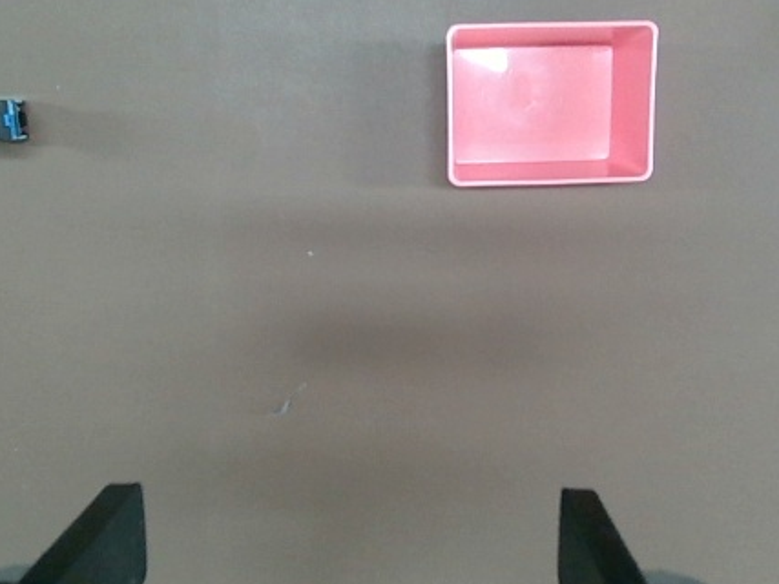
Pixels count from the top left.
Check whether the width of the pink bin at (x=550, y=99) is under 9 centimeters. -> no
